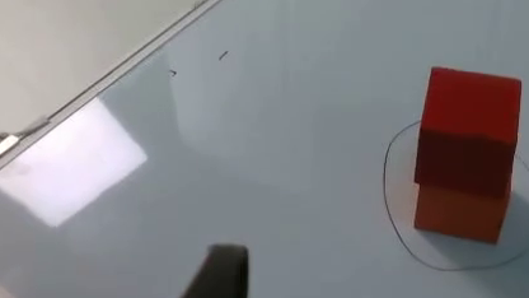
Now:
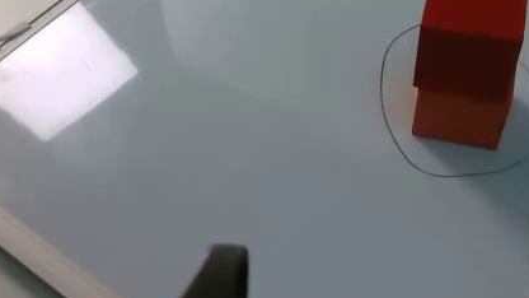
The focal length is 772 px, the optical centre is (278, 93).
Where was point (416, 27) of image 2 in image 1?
[416, 124]
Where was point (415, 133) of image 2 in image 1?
[417, 226]
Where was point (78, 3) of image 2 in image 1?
[95, 98]
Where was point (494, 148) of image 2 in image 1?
[493, 242]
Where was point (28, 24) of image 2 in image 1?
[47, 119]
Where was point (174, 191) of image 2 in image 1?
[183, 283]
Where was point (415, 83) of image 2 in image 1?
[416, 180]
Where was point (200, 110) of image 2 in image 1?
[209, 202]
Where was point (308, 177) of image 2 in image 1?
[313, 270]
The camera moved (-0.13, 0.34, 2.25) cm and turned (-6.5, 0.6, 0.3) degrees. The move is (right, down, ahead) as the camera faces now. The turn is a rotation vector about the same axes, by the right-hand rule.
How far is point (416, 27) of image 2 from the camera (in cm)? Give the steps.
Same point in image 1: (416, 124)
Lens distortion: small
Corrected for the turn = (416, 124) rotated by (6.5, -0.6, -0.3) degrees = (408, 36)
Shift in y = 36 − 27 = 9 px, too small to triangulate
Depth by eye ≈ 52.2 cm
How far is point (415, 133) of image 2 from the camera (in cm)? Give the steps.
Same point in image 1: (417, 226)
Lens distortion: small
Corrected for the turn = (417, 226) rotated by (6.5, -0.6, -0.3) degrees = (407, 136)
Shift in x = 407 − 415 = -8 px, too small to triangulate
Depth by eye ≈ 45.8 cm
